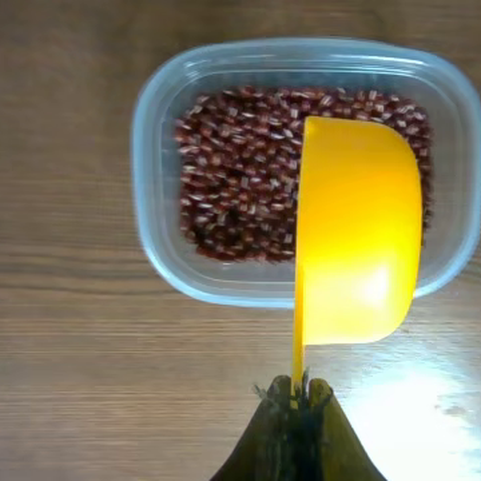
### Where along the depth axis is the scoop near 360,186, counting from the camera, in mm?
That's 104 millimeters.

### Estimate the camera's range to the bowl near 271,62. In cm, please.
Roughly 19.1 centimeters from the viewpoint.

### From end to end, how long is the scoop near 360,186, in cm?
Looks like 5.8 centimeters.

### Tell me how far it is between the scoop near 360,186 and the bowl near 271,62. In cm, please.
It comes to 11.3 centimeters.

